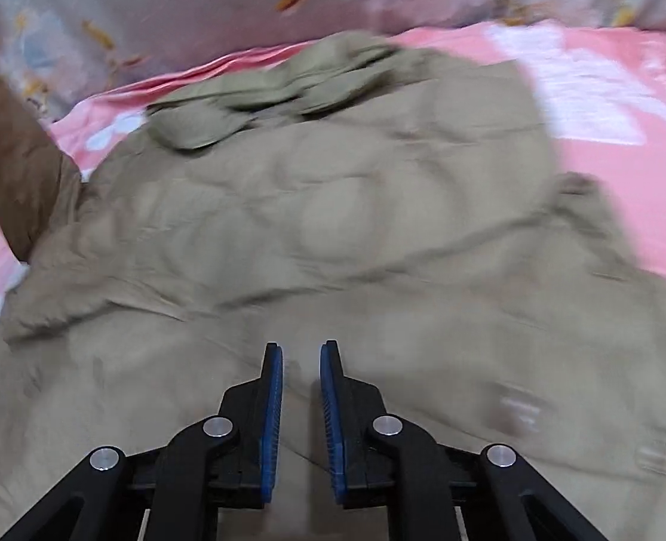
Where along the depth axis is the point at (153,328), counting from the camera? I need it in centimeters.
18 cm
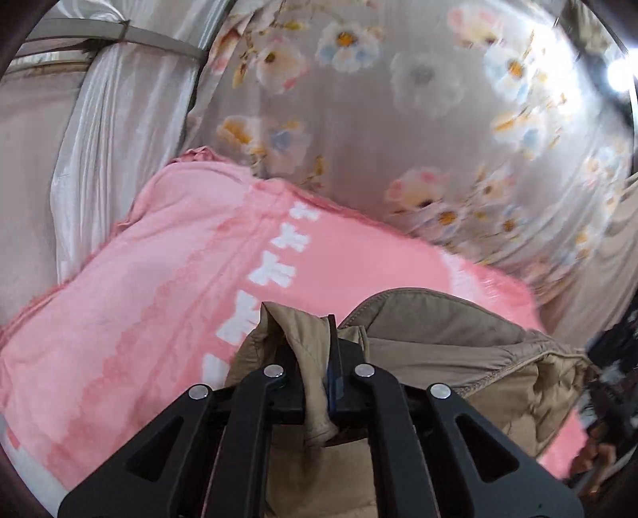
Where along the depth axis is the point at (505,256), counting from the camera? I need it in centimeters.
84 cm
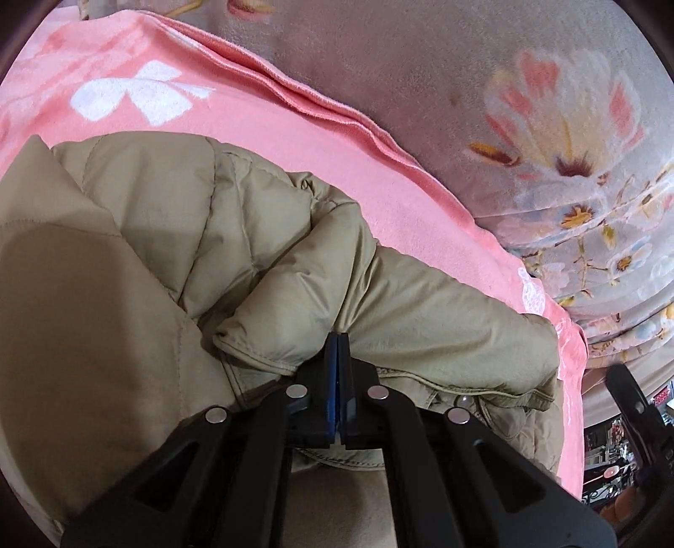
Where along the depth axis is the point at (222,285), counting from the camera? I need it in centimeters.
10 cm
